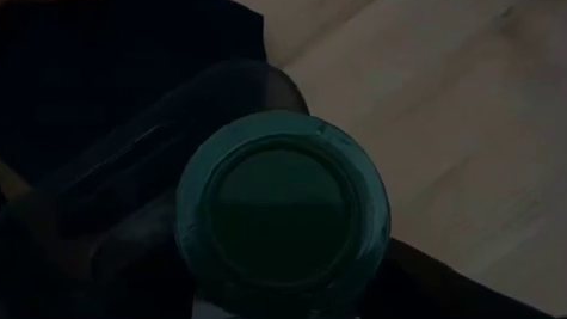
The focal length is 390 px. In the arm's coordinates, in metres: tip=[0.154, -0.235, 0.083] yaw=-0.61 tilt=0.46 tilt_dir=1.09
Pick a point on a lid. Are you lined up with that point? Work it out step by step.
Lid: at (281, 209)
Where the gripper would land: (268, 239)
Offset right in the image ≈ 0.001 m
Offset up in the image ≈ 0.008 m
Image right, in the arm's axes = (cos(yaw), sin(yaw)) = (cos(-0.61), sin(-0.61)) = (0.820, -0.573)
Image up, in the arm's axes = (-sin(yaw), cos(yaw)) = (0.573, 0.820)
Move = offset right × image right + offset up × image up = 0.001 × (0.820, -0.573) + 0.008 × (0.573, 0.820) = (0.005, 0.006) m
New position = tip + move = (0.154, -0.235) + (0.005, 0.006) = (0.159, -0.229) m
Distance to move = √(0.005² + 0.006²) = 0.008 m
Lined up (within 0.02 m)? 0.008 < 0.02, so yes
